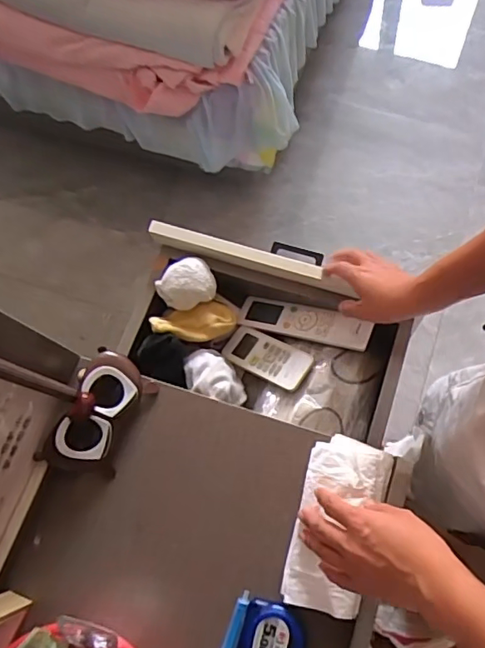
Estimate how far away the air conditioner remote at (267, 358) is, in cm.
69.5
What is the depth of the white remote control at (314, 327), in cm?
70.9
